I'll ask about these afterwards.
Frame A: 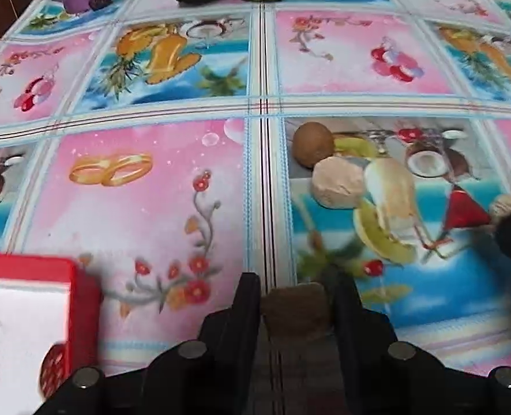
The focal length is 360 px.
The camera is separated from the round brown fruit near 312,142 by 17 centimetres.
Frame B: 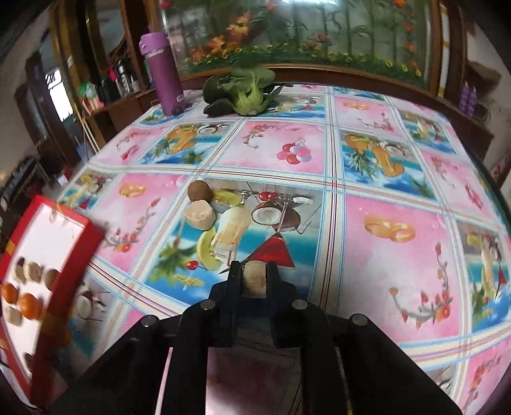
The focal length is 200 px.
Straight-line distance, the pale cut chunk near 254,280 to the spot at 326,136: 22 centimetres.
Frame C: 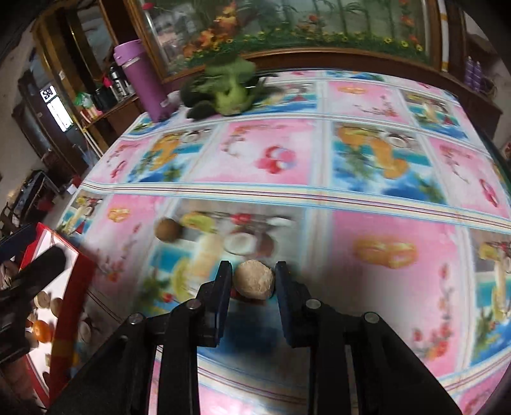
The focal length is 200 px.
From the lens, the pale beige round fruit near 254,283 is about 11 centimetres away.
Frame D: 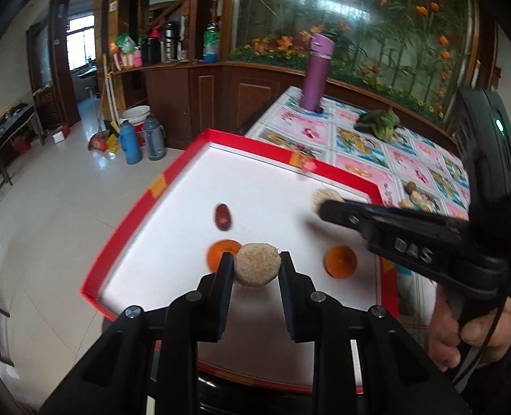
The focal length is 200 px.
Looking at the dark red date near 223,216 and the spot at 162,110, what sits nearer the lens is the dark red date near 223,216.
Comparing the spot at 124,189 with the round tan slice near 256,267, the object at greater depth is the spot at 124,189.
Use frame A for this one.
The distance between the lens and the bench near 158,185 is 18 centimetres.
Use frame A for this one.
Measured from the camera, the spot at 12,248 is 16 centimetres away.
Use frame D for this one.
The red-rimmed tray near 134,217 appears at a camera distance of 17 centimetres.
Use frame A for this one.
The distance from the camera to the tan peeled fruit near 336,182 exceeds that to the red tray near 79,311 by 4 centimetres.
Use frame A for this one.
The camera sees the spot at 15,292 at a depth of 14 centimetres.
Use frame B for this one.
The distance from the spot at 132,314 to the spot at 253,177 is 17 centimetres.
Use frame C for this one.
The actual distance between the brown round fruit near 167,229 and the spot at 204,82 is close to 22 centimetres.
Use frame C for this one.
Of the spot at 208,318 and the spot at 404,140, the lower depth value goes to the spot at 208,318.
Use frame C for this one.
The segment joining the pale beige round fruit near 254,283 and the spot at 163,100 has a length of 43 centimetres.
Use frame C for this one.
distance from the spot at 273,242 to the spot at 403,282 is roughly 10 centimetres
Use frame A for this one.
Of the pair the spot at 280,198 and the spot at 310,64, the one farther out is the spot at 310,64.
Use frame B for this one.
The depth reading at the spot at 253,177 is 20 centimetres.
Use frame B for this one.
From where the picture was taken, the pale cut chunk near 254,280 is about 11 centimetres away.
